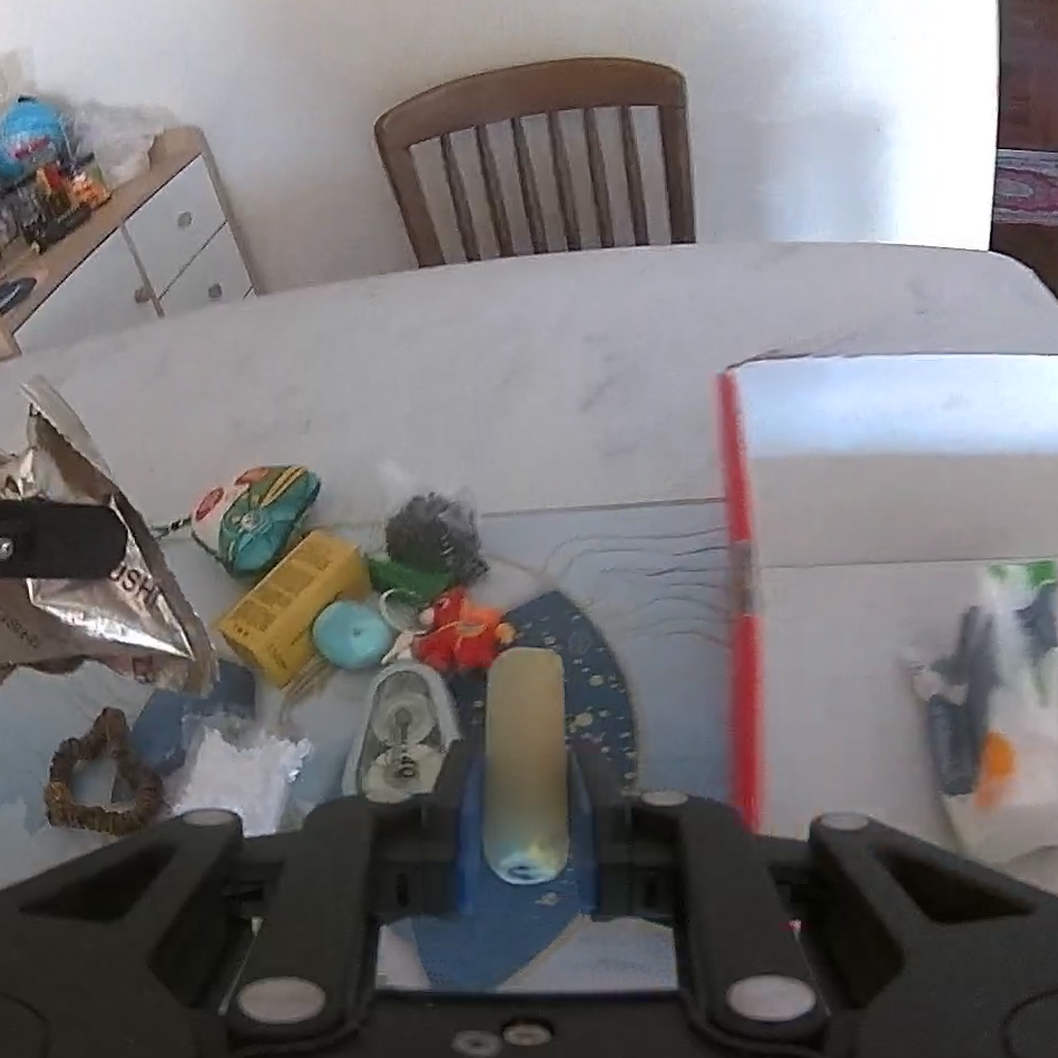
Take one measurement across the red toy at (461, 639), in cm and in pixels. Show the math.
True span ≈ 3.3 cm
Opposite edges: (443, 671), (482, 606)
Span in pixels = √((482 − 443)² + (671 − 606)²) = 76 px
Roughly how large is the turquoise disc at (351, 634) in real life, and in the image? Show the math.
True span ≈ 3.1 cm
Opposite edges: (329, 663), (372, 609)
Span in pixels = √((372 − 329)² + (663 − 609)²) = 69 px
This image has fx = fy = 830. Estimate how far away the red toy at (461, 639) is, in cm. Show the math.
Depth = focal length × true span / span in pixels = 830 × 3.3 / 76 = 36.0 cm
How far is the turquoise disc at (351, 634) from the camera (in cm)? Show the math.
Depth = focal length × true span / span in pixels = 830 × 3.1 / 69 = 37.3 cm
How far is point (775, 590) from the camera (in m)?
0.353
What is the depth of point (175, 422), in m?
0.563
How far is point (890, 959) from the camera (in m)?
0.063
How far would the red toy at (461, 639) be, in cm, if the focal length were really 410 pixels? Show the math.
Depth = focal length × true span / span in pixels = 410 × 3.3 / 76 = 17.8 cm
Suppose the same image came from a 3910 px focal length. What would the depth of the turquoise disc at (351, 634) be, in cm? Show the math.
Depth = focal length × true span / span in pixels = 3910 × 3.1 / 69 = 175.7 cm
